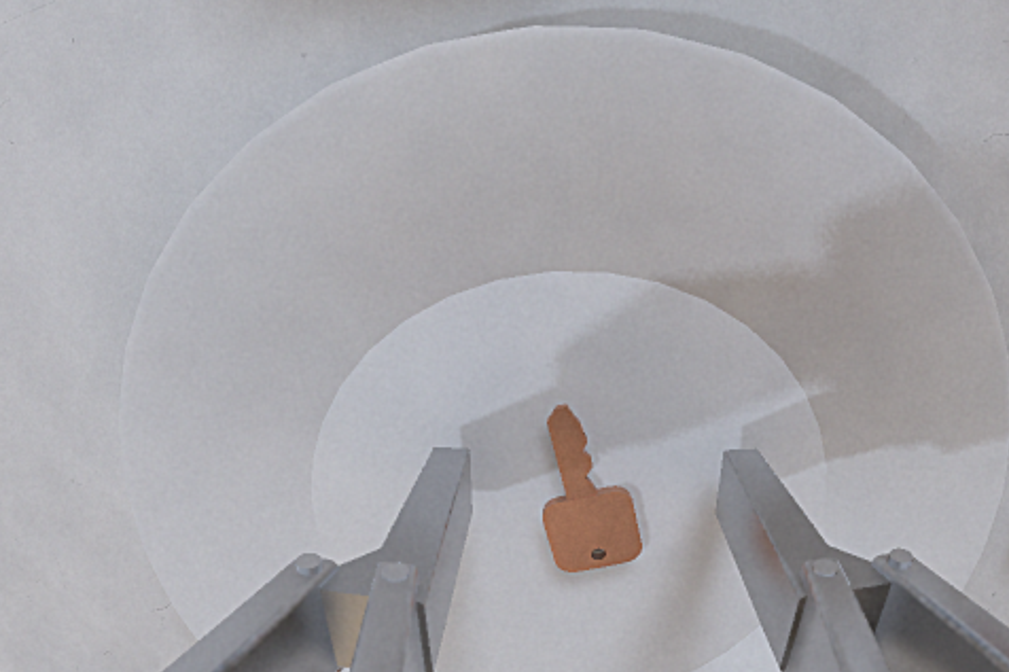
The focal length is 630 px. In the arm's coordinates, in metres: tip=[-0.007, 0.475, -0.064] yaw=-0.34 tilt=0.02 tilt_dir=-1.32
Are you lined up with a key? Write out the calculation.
Key: pixel (586, 505)
Going straight down, the gripper lands at: (594, 469)
Error right in the image ≈ -0.002 m
Error up in the image ≈ -0.009 m
Image right, in the arm's axes = (cos(yaw), sin(yaw)) = (cos(-0.34), sin(-0.34)) = (0.943, -0.333)
Image up, in the arm's axes = (-sin(yaw), cos(yaw)) = (0.333, 0.943)
Move = error right × image right + error up × image up = -0.002 × (0.943, -0.333) + (-0.009) × (0.333, 0.943) = (-0.005, -0.008) m
Goal = tip + move = (-0.007, 0.475) + (-0.005, -0.008) = (-0.012, 0.467) m
Distance to move = √((-0.005)² + (-0.008)²) = 0.009 m
Lined up (within 0.02 m)? 0.009 < 0.02, so yes
